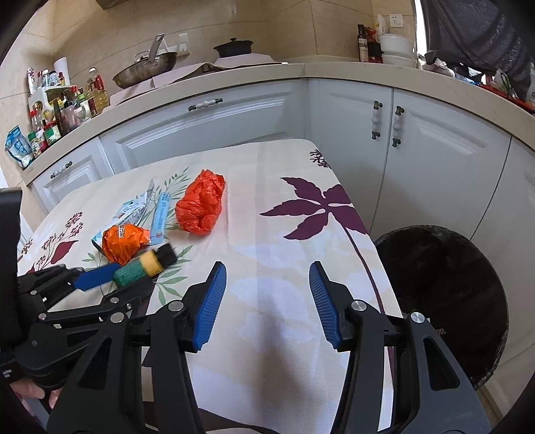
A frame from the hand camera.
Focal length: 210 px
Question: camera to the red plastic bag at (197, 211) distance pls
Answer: around 197 mm

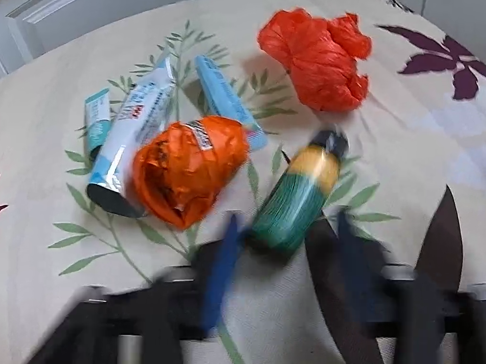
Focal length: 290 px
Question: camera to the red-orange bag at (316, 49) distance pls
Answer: around 160 mm

